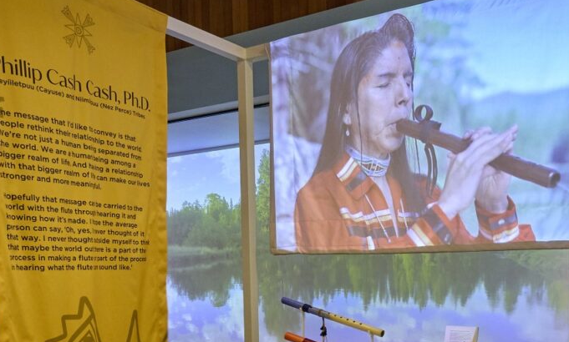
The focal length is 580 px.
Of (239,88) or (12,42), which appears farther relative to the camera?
(239,88)

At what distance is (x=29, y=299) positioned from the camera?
1.75 m

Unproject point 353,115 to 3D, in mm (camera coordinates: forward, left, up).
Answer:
(2494, -301, 239)

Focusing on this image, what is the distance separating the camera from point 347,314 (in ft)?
15.3

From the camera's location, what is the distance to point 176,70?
4.49 meters

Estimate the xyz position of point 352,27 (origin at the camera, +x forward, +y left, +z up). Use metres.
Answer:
(2.51, -0.29, 0.62)

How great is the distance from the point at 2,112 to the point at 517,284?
11.0 feet

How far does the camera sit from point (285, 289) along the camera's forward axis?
5.08 metres

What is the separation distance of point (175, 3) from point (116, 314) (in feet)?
9.84

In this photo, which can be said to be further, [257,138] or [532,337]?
[257,138]

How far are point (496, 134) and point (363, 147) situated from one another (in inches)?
22.3

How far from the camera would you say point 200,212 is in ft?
19.4

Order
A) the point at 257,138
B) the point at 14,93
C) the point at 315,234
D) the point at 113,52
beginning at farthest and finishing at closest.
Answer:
the point at 257,138
the point at 315,234
the point at 113,52
the point at 14,93

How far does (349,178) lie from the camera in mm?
2503

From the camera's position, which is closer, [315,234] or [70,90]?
[70,90]

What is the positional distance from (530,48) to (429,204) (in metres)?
0.69

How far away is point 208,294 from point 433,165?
3983 mm

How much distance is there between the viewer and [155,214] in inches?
87.7

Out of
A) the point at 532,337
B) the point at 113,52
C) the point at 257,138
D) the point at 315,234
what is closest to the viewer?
the point at 113,52

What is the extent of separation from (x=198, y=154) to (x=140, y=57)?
373 cm

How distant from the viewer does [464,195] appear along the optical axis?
2.18 m

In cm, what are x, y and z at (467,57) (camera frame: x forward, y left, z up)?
(222, -71, 44)

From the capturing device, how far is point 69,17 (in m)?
1.97
